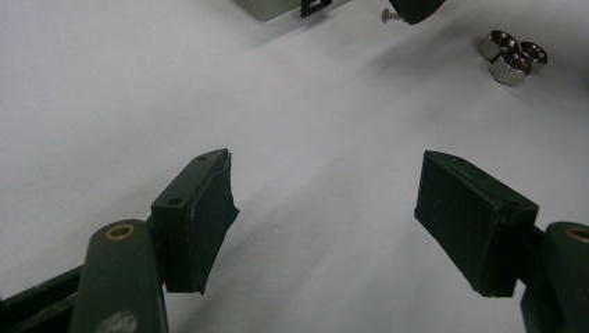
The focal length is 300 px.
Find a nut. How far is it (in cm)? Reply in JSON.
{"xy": [499, 43], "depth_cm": 20.6}
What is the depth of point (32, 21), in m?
0.15
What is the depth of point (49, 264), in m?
0.10
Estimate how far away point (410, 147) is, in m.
0.16
